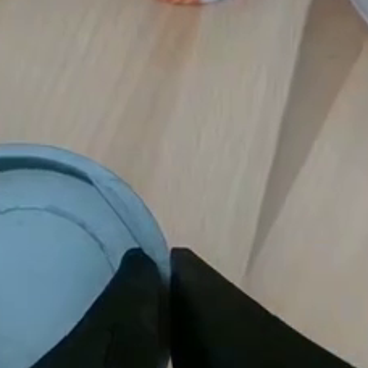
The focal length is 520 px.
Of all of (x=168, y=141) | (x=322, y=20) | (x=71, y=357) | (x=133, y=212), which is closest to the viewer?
(x=71, y=357)

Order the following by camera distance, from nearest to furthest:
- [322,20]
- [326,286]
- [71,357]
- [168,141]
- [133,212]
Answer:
1. [71,357]
2. [133,212]
3. [168,141]
4. [326,286]
5. [322,20]

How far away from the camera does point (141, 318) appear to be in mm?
73

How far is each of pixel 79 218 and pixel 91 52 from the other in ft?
0.378

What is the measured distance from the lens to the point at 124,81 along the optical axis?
205mm

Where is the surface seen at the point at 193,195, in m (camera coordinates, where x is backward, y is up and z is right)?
(-0.191, -0.004, 0.002)

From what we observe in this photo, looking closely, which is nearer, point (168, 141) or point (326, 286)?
point (168, 141)

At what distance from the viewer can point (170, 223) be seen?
0.617ft

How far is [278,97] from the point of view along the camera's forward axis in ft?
0.661

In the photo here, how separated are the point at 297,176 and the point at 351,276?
0.155 feet

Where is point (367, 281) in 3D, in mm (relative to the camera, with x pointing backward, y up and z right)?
(-228, -40, 74)

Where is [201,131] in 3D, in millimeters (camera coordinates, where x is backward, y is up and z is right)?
(-198, 20, 6)

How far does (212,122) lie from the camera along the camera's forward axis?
19.9cm

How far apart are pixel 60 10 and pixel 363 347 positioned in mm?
186

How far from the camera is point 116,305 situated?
0.077 m

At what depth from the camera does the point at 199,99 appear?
0.202 meters

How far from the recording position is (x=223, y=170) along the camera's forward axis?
0.193 m

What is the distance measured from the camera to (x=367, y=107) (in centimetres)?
24.9

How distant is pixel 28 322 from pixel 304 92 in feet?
0.597

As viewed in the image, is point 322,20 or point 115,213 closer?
point 115,213

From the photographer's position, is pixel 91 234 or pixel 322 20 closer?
pixel 91 234

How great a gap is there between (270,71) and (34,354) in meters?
0.140

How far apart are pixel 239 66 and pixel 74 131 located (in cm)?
6.8
